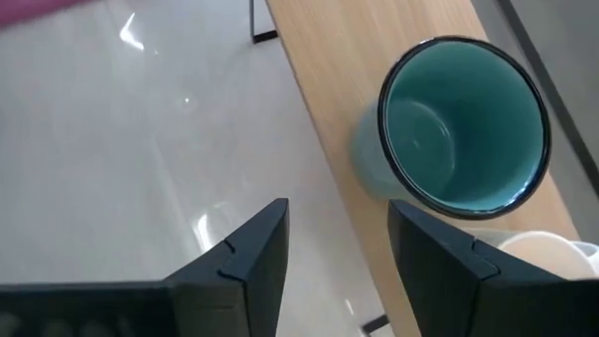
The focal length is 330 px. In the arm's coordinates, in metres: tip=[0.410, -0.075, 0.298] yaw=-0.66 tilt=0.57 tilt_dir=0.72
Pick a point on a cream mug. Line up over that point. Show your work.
Cream mug: pixel (542, 252)
Going straight down, the gripper lands at: (294, 221)
Offset right in the image: about 0.142 m
Offset up in the image: about -0.021 m
Image right, in the arm's axes = (cos(yaw), sin(yaw)) = (cos(-0.66), sin(-0.66)) = (0.790, -0.613)
Image up, in the arm's axes = (-sin(yaw), cos(yaw)) = (0.613, 0.790)
Move = offset right * image right + offset up * image up = 0.142 * (0.790, -0.613) + (-0.021) * (0.613, 0.790) = (0.099, -0.104) m
Goal = tip + move = (0.410, -0.075) + (0.099, -0.104) = (0.509, -0.179) m
Length of the move = sqrt(0.099^2 + (-0.104)^2) = 0.144 m
Lined up before moving (within 0.02 m)? 0.144 >= 0.02, so no
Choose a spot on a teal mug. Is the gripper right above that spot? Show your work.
Teal mug: pixel (462, 128)
Going straight down, the gripper lands at: (294, 221)
Offset right in the image: about 0.125 m
Offset up in the image: about 0.073 m
Image right, in the arm's axes = (cos(yaw), sin(yaw)) = (cos(-0.66), sin(-0.66)) = (0.790, -0.613)
Image up, in the arm's axes = (-sin(yaw), cos(yaw)) = (0.613, 0.790)
Move = offset right * image right + offset up * image up = 0.125 * (0.790, -0.613) + 0.073 * (0.613, 0.790) = (0.143, -0.019) m
Goal = tip + move = (0.410, -0.075) + (0.143, -0.019) = (0.553, -0.094) m
Length of the move = sqrt(0.143^2 + (-0.019)^2) = 0.144 m
Lined up (within 0.02 m)? 0.144 >= 0.02, so no
